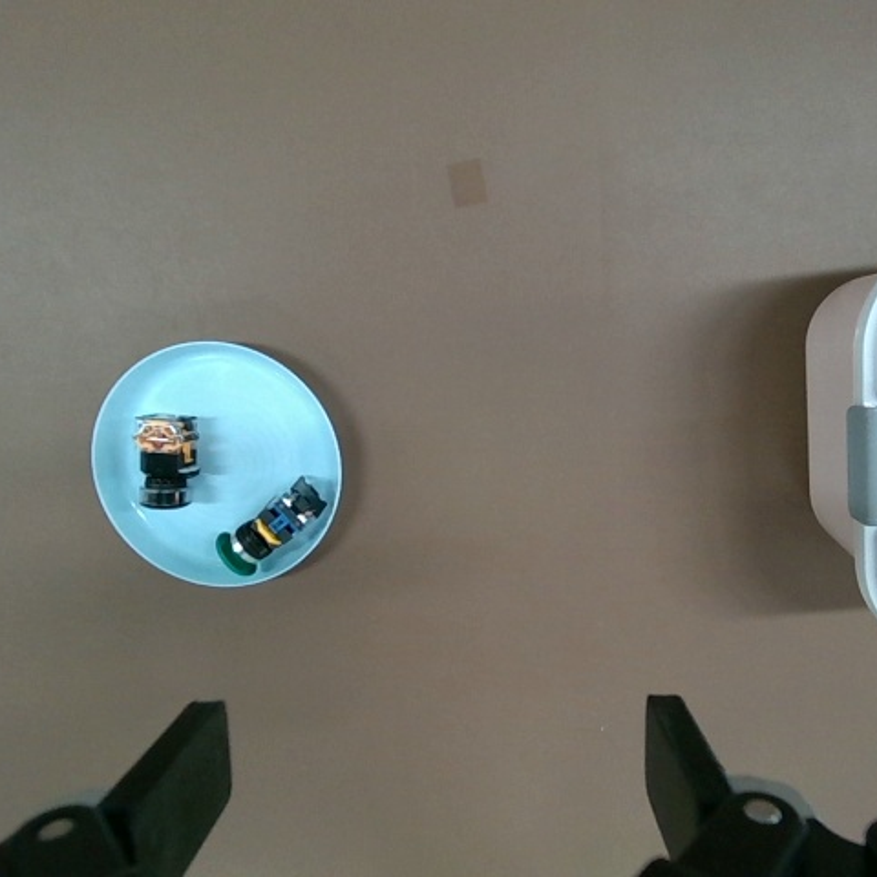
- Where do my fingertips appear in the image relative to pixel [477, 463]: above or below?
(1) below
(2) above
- (1) below
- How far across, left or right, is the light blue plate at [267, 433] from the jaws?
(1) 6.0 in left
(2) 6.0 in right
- (1) 6.0 in left
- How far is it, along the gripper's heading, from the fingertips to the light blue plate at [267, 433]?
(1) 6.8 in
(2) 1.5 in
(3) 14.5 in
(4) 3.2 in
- (3) 14.5 in
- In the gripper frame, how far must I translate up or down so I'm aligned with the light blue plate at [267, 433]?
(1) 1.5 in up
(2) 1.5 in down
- (1) 1.5 in up
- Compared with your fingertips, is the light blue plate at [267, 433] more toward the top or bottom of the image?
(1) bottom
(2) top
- (2) top
